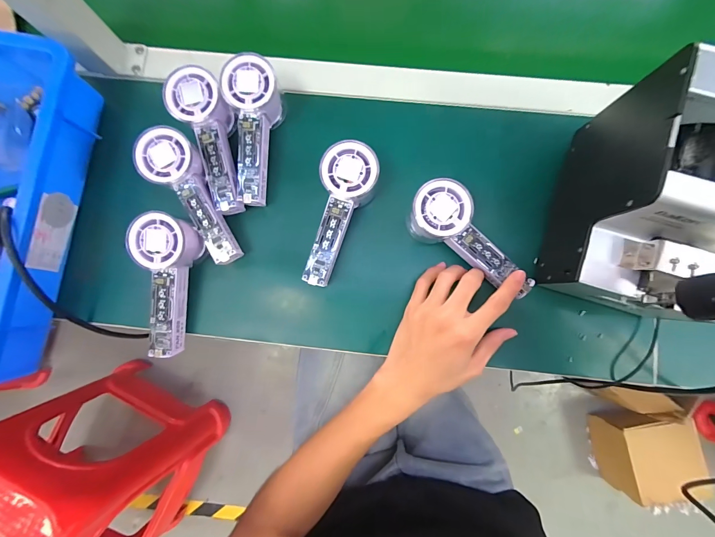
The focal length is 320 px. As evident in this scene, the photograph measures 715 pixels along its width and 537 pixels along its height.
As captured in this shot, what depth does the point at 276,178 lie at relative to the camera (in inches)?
15.20

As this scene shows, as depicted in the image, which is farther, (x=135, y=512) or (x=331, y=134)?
(x=135, y=512)

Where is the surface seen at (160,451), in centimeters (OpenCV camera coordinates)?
(-53.8, 49.8, 88.4)

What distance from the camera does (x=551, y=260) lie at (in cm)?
33.7

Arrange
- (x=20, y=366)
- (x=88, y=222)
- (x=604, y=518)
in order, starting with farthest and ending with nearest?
(x=604, y=518) → (x=88, y=222) → (x=20, y=366)

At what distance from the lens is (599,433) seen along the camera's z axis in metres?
1.017

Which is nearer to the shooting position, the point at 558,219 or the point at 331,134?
the point at 558,219

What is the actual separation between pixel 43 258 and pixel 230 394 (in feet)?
3.130

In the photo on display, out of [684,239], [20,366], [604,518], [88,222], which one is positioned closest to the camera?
[684,239]

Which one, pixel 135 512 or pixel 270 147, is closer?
pixel 270 147

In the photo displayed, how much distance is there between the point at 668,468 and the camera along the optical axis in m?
0.888

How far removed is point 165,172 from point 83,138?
0.129 m

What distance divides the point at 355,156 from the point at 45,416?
1010 millimetres

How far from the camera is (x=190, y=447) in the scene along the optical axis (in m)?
0.956

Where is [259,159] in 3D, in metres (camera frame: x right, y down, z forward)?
(-0.106, -0.118, 0.351)

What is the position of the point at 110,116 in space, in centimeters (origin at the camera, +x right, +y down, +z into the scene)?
(-30.2, -18.6, 39.6)

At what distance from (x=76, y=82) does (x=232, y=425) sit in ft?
3.700

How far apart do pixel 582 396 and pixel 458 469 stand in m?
0.914

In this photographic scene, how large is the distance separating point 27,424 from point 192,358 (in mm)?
451

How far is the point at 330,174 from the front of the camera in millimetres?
325

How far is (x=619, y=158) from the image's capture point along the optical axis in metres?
0.274

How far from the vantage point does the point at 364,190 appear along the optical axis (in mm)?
325

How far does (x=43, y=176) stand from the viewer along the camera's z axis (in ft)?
1.078
